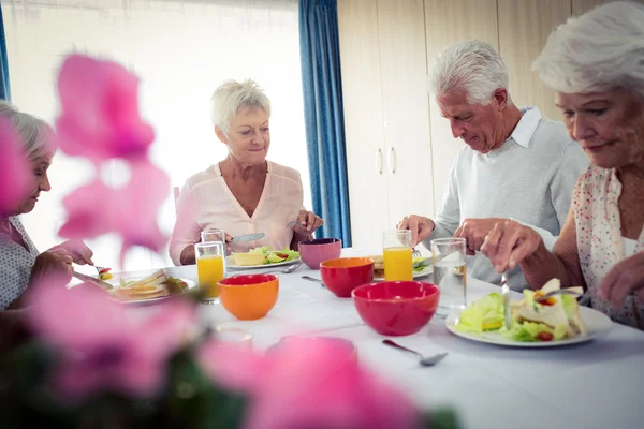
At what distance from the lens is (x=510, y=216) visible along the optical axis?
1818mm

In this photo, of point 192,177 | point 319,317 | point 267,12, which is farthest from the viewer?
point 267,12

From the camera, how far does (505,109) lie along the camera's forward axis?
1.84 m

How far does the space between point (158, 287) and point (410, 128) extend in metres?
2.47

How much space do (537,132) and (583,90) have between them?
73 cm

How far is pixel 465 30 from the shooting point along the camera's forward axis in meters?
2.96

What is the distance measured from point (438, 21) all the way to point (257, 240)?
1840mm

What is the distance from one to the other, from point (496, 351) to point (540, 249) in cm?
48

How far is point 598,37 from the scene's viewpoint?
106 centimetres

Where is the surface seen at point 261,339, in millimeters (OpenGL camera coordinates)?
(-116, -240, -1016)

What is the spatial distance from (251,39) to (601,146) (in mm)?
3241

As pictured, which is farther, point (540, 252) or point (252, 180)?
point (252, 180)

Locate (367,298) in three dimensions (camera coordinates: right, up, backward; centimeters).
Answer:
(9, -16, -101)

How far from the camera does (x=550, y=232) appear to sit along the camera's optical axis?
170 centimetres

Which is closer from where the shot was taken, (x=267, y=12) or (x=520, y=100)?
(x=520, y=100)

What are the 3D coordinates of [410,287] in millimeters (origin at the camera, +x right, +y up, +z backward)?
(175, -145, -1046)

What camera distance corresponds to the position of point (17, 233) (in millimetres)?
1467

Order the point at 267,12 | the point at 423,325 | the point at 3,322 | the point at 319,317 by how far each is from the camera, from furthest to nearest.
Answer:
the point at 267,12
the point at 319,317
the point at 423,325
the point at 3,322

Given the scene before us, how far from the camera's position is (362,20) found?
3.94m

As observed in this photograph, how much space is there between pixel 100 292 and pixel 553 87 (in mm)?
1172

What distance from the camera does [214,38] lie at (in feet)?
12.6

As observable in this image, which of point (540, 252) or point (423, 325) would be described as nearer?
point (423, 325)

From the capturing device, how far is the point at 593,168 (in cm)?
138
